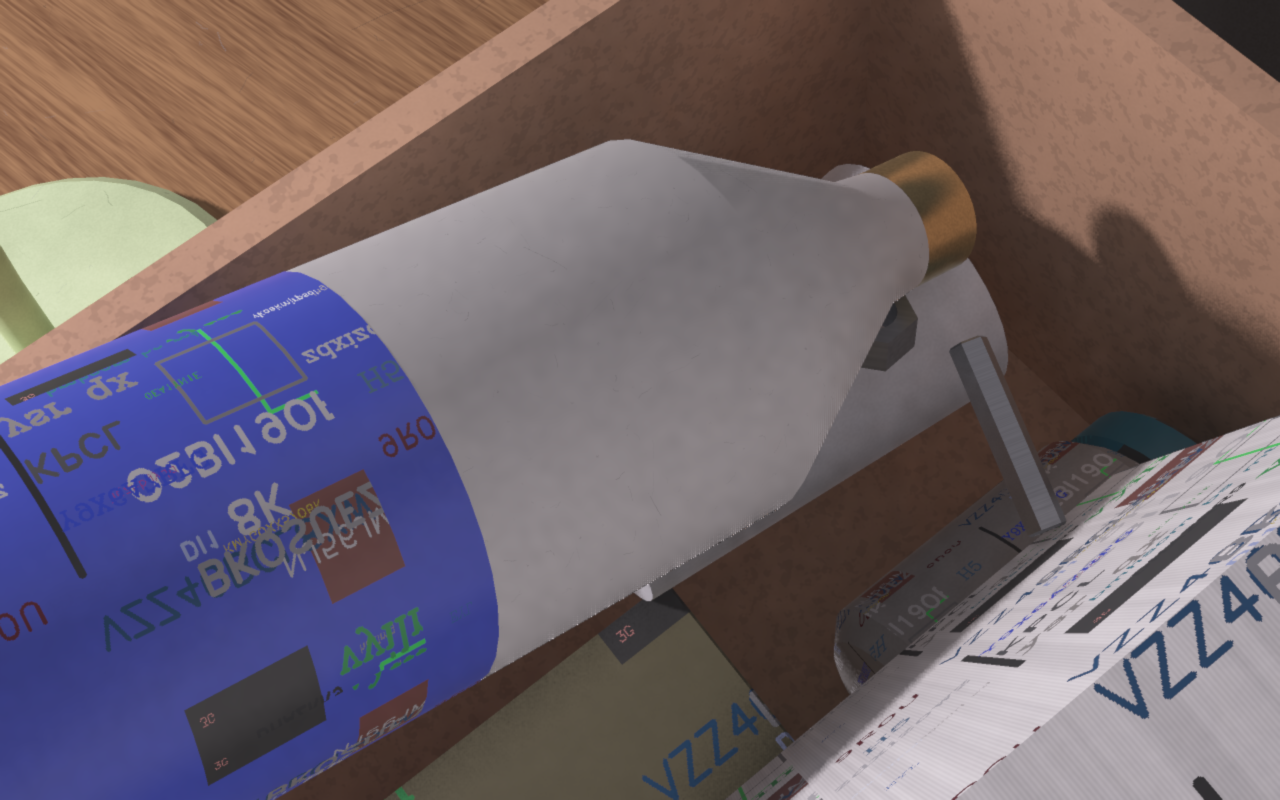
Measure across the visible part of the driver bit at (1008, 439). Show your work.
Real span ≈ 4.6 cm
Edges: (966, 340), (1048, 530)
Span in the image = √((1048 - 966)² + (530 - 340)²) = 207 px
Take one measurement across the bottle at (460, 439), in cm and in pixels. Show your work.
Real span ≈ 8.4 cm
Edges: (378, 234), (543, 643)
Span in the image = √((543 - 378)² + (643 - 234)²) = 441 px
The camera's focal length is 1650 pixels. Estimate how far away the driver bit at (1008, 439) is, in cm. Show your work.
Distance = focal length · real span / span in the image = 1650 · 4.6 / 207 = 36.7 cm
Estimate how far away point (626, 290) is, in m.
0.307
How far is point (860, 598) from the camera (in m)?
0.426
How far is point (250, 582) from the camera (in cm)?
26.5
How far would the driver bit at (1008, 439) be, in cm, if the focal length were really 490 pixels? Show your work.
Distance = focal length · real span / span in the image = 490 · 4.6 / 207 = 10.9 cm
